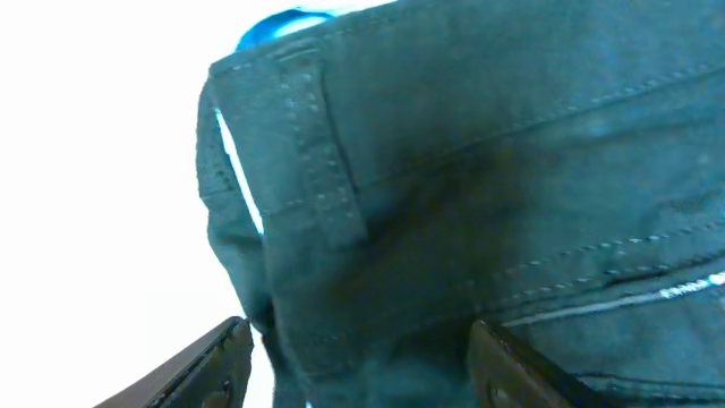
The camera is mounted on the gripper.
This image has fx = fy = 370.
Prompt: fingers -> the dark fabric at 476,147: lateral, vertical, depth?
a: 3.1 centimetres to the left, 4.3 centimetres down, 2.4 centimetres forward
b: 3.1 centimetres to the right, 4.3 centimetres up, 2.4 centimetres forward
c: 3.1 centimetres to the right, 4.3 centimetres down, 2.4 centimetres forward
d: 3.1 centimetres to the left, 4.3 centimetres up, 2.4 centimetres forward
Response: b: 3.1 centimetres to the right, 4.3 centimetres up, 2.4 centimetres forward

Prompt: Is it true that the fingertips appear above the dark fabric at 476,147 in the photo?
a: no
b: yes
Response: a: no

